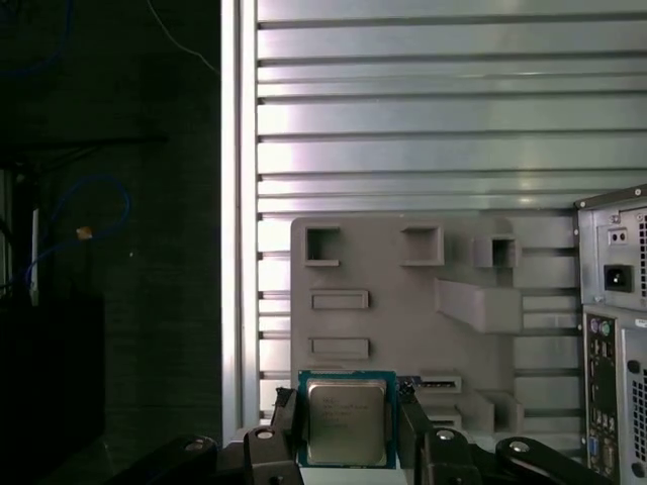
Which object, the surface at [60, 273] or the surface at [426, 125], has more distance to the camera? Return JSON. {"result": "surface at [60, 273]"}
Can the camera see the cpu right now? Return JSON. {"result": true}
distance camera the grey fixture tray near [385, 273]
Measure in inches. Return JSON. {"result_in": 15.5}
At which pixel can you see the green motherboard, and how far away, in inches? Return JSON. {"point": null, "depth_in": null}
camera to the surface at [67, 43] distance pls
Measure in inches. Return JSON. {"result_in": 51.1}
